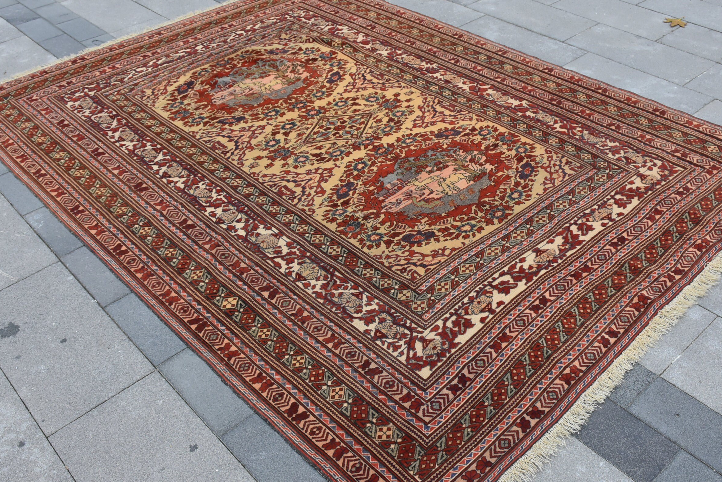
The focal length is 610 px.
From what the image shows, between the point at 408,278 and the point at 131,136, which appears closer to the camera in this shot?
the point at 408,278

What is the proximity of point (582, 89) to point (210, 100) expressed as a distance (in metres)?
2.72

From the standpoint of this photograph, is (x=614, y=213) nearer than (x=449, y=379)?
No

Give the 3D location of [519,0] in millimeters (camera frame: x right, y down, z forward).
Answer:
(1451, -2206, 5638)

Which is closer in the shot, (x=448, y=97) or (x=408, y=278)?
(x=408, y=278)

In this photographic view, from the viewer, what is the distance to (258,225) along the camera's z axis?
3.50 m

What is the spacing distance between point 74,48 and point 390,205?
11.6 feet

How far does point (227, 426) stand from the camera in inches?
101

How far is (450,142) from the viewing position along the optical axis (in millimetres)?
3989

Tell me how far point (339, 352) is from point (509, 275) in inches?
37.9

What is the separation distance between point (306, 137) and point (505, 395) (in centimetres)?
232

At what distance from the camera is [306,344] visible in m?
2.85

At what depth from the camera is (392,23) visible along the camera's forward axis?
5.34 meters

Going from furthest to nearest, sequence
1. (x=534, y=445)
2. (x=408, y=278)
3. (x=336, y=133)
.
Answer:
1. (x=336, y=133)
2. (x=408, y=278)
3. (x=534, y=445)

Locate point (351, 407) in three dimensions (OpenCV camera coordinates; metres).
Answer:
(-0.04, 0.71, 2.59)

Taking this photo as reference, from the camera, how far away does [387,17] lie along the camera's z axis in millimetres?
5433

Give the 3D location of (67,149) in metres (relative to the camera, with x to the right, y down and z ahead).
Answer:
(-1.97, -0.62, 4.18)

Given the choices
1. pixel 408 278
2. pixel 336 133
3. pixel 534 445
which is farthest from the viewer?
pixel 336 133

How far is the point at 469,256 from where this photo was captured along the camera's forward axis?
319 cm

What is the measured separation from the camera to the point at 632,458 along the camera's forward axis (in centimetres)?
234

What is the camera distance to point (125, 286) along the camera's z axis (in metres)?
3.23

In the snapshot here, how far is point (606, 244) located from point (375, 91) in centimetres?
211

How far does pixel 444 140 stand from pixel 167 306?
6.70ft
